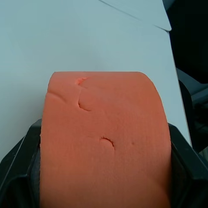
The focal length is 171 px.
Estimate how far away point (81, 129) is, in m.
0.064
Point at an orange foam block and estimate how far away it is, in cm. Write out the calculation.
Position in the image: (105, 130)
Endpoints: (40, 140), (170, 140)
Size in pixels = 170 − 40 = 130 px
Physical size ≈ 4.9 cm
Depth = focal length × physical size ÷ size in pixels = 171 × 4.9 ÷ 130 = 6.4 cm
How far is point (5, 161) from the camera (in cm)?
6.1
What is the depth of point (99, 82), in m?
0.079
